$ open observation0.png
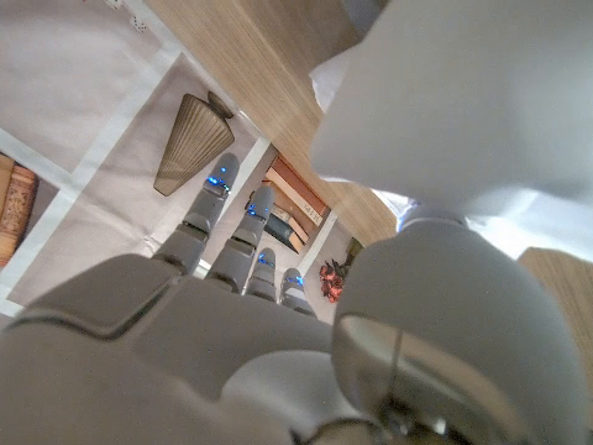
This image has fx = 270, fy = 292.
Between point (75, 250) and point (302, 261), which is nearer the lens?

Point (75, 250)

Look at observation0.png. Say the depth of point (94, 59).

11 in

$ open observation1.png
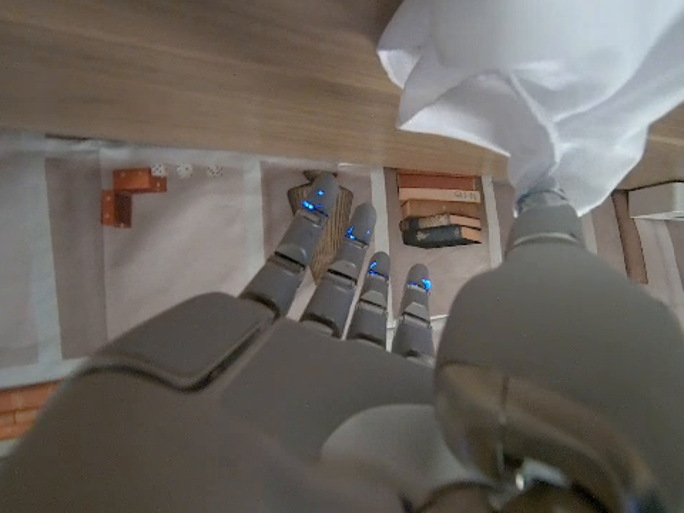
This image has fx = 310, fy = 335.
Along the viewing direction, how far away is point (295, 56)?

8 in

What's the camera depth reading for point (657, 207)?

19 in

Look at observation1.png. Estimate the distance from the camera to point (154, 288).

13 in

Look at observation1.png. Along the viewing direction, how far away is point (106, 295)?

13 in

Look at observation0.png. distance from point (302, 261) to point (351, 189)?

6 in

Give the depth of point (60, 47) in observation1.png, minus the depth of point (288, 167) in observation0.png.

-8 in

